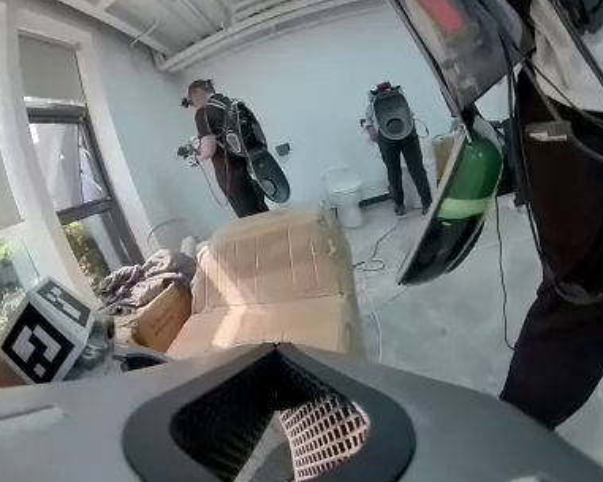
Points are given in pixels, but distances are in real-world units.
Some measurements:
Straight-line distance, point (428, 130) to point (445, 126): 25 cm.
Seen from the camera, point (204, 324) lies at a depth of 76 cm.
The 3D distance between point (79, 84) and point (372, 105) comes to 259 cm.
